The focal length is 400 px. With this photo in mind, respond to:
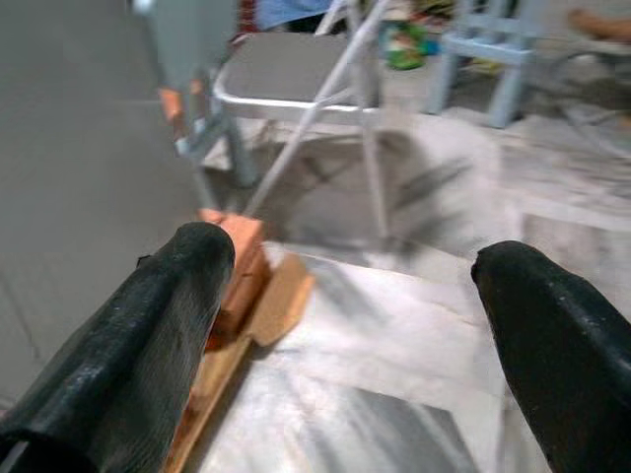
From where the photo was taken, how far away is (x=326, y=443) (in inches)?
29.22

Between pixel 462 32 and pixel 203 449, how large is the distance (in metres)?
1.34

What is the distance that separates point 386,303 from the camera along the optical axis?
3.054 feet

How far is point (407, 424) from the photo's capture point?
2.498 feet

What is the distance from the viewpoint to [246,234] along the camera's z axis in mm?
838

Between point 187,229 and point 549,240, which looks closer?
point 187,229

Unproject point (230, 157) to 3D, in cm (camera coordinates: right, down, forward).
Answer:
(-23.4, -21.5, 111.2)

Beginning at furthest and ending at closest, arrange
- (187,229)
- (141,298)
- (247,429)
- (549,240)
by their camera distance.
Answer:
(549,240)
(247,429)
(187,229)
(141,298)

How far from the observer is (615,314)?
6.7cm

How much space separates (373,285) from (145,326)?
92.0 centimetres

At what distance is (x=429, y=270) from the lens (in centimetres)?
98.9

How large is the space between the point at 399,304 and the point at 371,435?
294 millimetres

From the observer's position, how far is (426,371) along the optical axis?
823mm

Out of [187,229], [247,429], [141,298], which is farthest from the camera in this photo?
[247,429]

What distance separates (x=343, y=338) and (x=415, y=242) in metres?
0.34

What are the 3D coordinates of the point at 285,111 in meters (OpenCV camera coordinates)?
(-0.059, -0.252, 0.820)

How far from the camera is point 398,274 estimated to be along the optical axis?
3.222 feet

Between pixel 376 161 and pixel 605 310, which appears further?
pixel 376 161

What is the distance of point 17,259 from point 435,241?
901 millimetres

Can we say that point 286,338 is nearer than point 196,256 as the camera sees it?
No

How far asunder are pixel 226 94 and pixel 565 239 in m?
0.93

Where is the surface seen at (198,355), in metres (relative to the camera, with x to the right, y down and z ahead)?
(-0.025, 0.026, 0.086)

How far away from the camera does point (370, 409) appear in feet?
2.56
